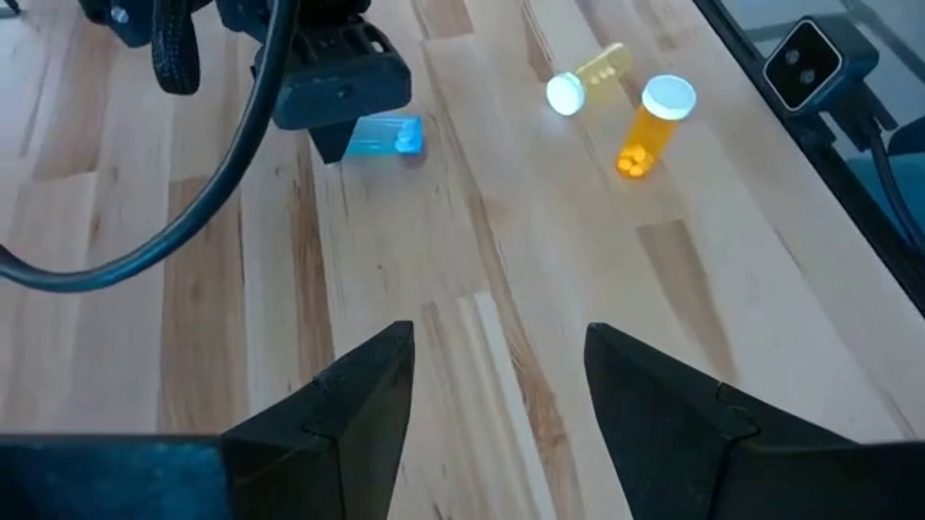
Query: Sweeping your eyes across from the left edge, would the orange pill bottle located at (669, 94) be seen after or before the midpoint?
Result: After.
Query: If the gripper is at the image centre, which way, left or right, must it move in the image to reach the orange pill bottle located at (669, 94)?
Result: Right.
